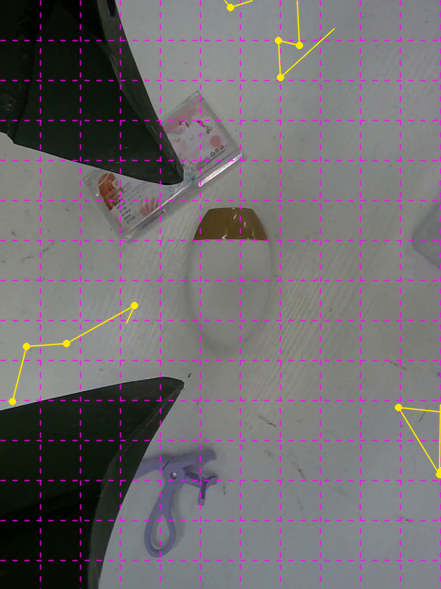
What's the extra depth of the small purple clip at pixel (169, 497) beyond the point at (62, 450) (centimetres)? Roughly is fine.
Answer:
19
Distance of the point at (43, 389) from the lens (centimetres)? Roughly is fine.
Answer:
30
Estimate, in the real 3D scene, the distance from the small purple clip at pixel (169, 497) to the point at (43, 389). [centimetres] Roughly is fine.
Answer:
14
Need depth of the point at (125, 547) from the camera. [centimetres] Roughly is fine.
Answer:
29
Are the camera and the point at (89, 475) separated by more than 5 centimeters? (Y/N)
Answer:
Y
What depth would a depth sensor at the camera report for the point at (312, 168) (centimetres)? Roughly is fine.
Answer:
27
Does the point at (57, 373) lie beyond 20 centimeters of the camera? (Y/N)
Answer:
Y
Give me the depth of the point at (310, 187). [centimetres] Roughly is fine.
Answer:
27
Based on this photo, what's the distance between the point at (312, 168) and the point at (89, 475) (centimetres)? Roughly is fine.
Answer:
26
